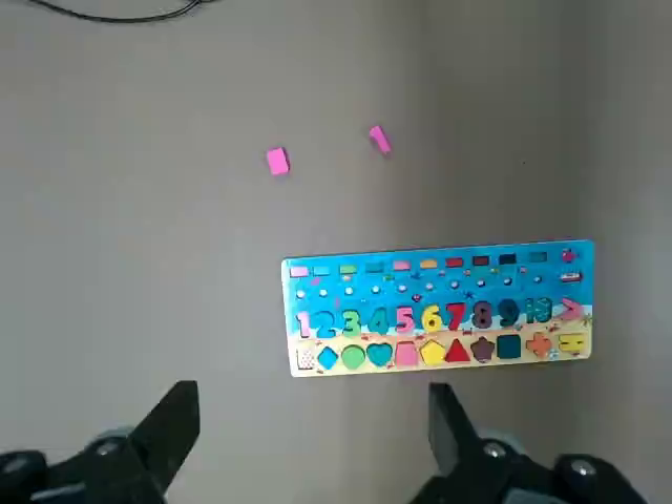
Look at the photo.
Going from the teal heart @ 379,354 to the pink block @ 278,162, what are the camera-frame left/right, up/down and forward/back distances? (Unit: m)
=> 0.144 meters left; 0.276 meters up; 0.039 meters back.
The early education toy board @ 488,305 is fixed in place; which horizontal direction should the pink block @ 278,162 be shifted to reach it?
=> Right.
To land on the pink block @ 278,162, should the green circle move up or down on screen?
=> Up.
